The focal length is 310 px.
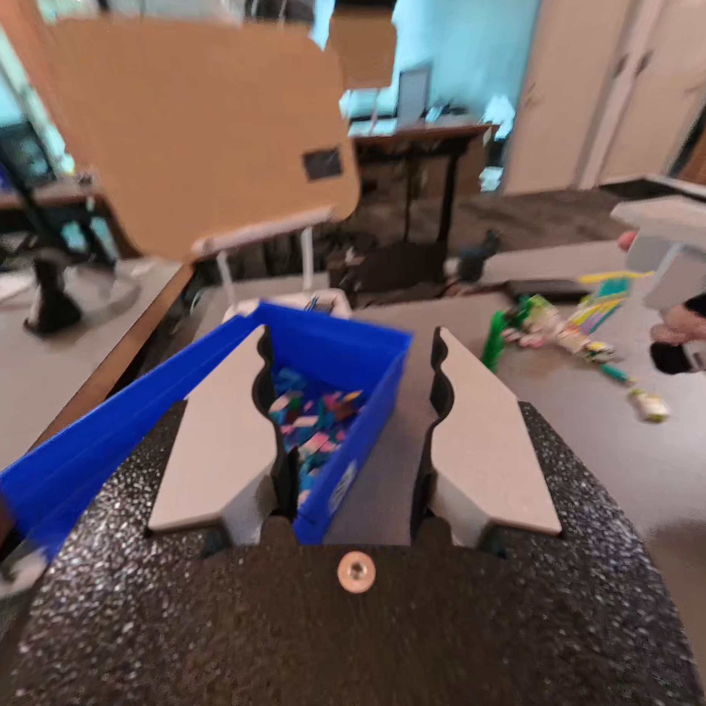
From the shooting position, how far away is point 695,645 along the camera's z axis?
19.7 centimetres

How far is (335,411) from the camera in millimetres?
367

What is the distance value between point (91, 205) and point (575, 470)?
218.0 cm

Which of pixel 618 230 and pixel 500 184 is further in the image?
pixel 500 184

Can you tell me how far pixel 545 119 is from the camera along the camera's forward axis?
348.6 centimetres

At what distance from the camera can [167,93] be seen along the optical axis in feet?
1.157

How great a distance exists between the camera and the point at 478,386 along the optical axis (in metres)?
0.096

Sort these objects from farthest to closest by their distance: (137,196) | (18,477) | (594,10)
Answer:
(594,10), (137,196), (18,477)

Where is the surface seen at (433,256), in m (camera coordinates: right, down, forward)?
(0.172, -0.203, 0.657)

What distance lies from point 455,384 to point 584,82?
4955 millimetres

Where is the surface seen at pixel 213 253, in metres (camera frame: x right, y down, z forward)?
(-0.183, -0.130, 0.407)

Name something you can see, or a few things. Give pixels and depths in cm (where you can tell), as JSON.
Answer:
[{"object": "blue bin", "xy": [335, 344], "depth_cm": 37.5}, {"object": "white stand", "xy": [308, 260], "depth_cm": 54.9}, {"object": "grey table", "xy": [582, 448]}]

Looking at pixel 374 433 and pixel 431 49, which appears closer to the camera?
pixel 374 433

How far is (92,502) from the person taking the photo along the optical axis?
6.3 centimetres

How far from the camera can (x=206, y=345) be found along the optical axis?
34.4cm

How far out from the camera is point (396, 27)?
50.84 inches

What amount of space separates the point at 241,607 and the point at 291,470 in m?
0.276

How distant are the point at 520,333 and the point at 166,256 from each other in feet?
1.631
